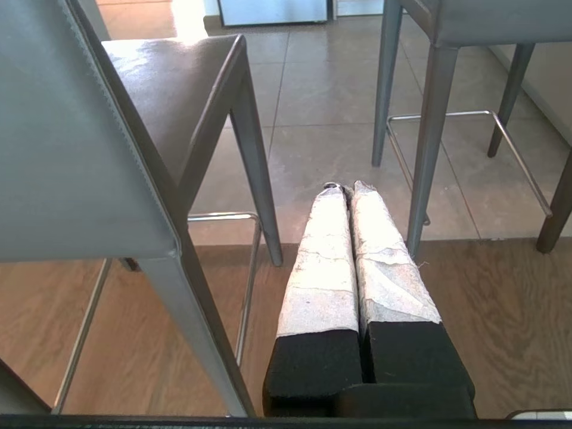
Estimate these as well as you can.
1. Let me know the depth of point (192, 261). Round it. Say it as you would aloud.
Thirty-eight centimetres.
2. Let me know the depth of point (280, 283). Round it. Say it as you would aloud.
Ninety-eight centimetres.
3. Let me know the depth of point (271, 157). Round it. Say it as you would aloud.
One hundred thirty-seven centimetres.
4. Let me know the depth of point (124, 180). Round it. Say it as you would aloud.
Twenty-eight centimetres.
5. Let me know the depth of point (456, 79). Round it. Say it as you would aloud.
One hundred sixty-seven centimetres.
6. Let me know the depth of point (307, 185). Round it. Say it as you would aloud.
One hundred twenty-four centimetres.
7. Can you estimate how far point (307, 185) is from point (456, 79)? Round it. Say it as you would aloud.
Ninety-six centimetres.
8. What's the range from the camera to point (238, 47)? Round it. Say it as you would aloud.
Fifty-eight centimetres.
